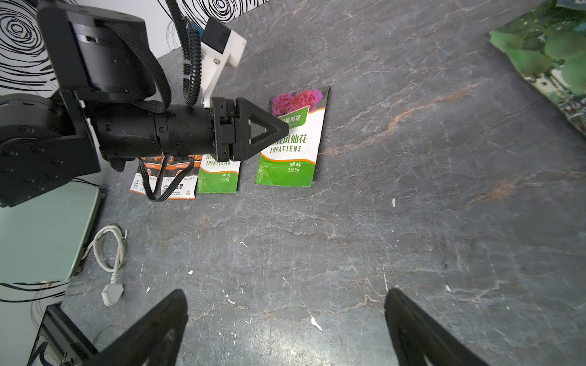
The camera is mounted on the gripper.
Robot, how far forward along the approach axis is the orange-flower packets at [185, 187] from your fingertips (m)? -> roughly 0.288 m
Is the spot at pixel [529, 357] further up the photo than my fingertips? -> no
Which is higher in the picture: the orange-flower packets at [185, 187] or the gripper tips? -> the orange-flower packets at [185, 187]
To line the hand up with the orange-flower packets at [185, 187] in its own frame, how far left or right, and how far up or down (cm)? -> 20.0 cm left, 9.8 cm down
